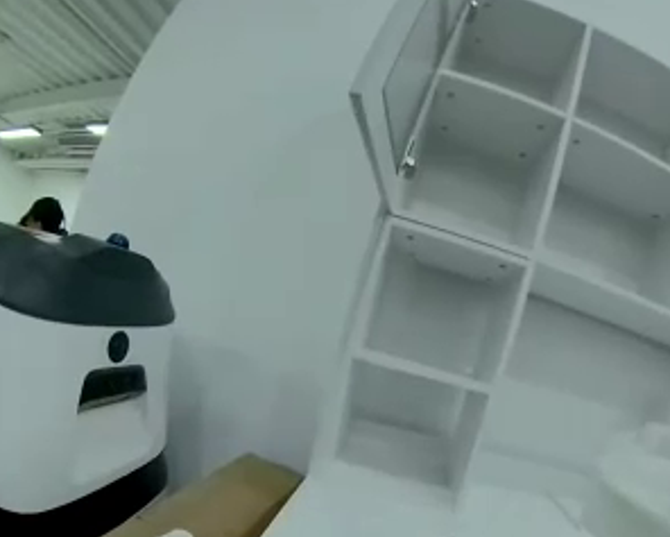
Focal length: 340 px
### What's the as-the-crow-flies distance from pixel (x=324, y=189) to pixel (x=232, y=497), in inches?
~30.6 inches

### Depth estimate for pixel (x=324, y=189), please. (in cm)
~98.8 centimeters

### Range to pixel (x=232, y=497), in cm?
~58.8 centimeters

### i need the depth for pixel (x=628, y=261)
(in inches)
~28.5 inches

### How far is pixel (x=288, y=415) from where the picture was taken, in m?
~0.884 meters

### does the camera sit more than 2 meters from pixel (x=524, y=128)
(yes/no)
no

